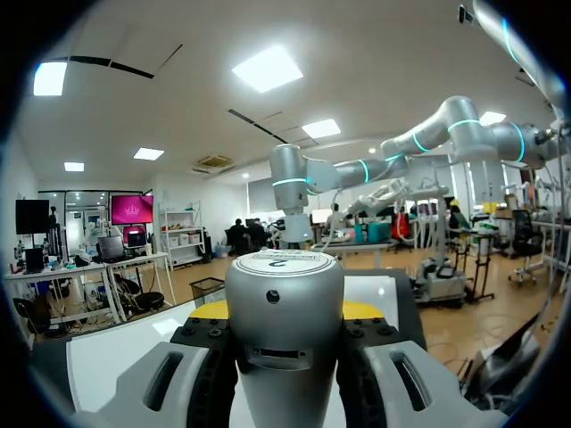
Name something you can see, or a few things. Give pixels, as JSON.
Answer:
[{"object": "probe", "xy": [283, 303]}]

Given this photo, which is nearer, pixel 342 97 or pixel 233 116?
pixel 342 97

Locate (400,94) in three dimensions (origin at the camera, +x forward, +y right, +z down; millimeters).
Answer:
(1893, 1565, -1810)

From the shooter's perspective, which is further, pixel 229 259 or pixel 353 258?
pixel 229 259

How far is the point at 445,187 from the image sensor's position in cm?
143.3

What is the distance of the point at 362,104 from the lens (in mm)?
2332

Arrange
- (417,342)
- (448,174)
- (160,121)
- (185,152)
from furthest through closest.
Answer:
(448,174), (185,152), (160,121), (417,342)

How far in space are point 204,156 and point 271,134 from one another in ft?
5.524

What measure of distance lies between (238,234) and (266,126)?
365.3cm

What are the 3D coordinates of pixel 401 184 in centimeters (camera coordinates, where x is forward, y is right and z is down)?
(133.1, 90.3, -30.1)

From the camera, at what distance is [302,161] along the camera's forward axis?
52.8 cm

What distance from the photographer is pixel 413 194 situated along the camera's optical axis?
158.3 cm

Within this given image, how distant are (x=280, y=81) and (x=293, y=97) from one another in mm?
450

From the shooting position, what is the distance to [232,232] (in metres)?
5.675

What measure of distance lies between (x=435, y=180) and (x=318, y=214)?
3.533 meters

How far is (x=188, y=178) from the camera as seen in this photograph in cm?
478.1

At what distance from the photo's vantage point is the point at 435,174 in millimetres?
1623

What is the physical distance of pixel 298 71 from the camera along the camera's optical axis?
1591 millimetres
